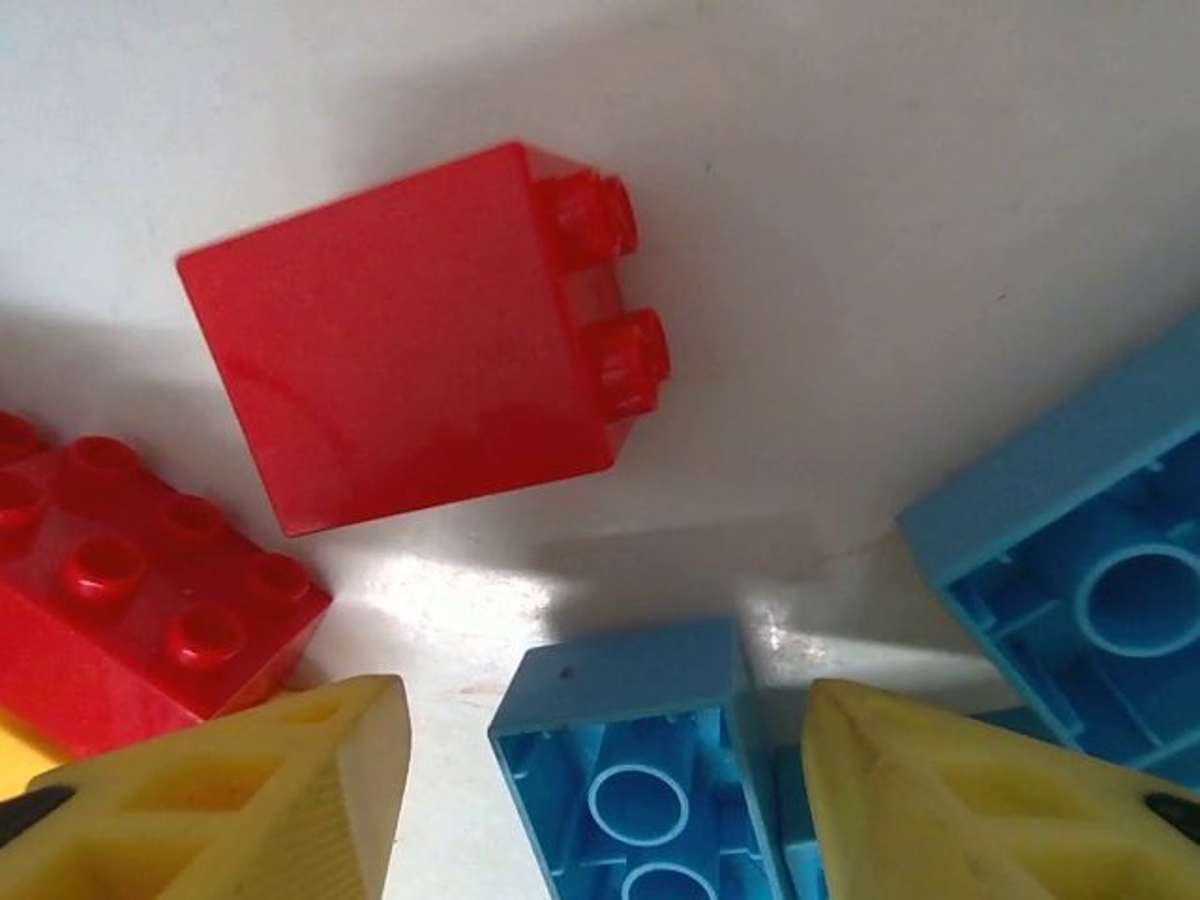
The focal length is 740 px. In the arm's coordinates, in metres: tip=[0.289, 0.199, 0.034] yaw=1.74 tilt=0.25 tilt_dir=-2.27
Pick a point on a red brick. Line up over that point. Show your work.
Red brick: at (413, 338)
Going straight down, the gripper lands at: (607, 711)
Offset right in the image ≈ -0.017 m
Offset up in the image ≈ 0.049 m
Image right, in the arm's axes = (cos(yaw), sin(yaw)) = (cos(1.74), sin(1.74)) = (-0.168, 0.986)
Image up, in the arm's axes = (-sin(yaw), cos(yaw)) = (-0.986, -0.168)
Move = offset right × image right + offset up × image up = -0.017 × (-0.168, 0.986) + 0.049 × (-0.986, -0.168) = (-0.045, -0.025) m
Goal = tip + move = (0.289, 0.199) + (-0.045, -0.025) = (0.244, 0.174) m
Distance to move = √((-0.045)² + (-0.025)²) = 0.051 m
Lined up already (within 0.02 m)? 0.051 ≥ 0.02, so no
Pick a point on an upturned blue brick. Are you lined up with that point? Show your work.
Upturned blue brick: at (638, 762)
Going straight down, the gripper lands at: (607, 711)
Offset right in the image ≈ 0.004 m
Offset up in the image ≈ -0.005 m
Image right, in the arm's axes = (cos(yaw), sin(yaw)) = (cos(1.74), sin(1.74)) = (-0.168, 0.986)
Image up, in the arm's axes = (-sin(yaw), cos(yaw)) = (-0.986, -0.168)
Move = offset right × image right + offset up × image up = 0.004 × (-0.168, 0.986) + (-0.005) × (-0.986, -0.168) = (0.004, 0.005) m
Goal = tip + move = (0.289, 0.199) + (0.004, 0.005) = (0.293, 0.204) m
Distance to move = √(0.004² + 0.005²) = 0.006 m
Lined up (within 0.02 m)? 0.006 < 0.02, so yes
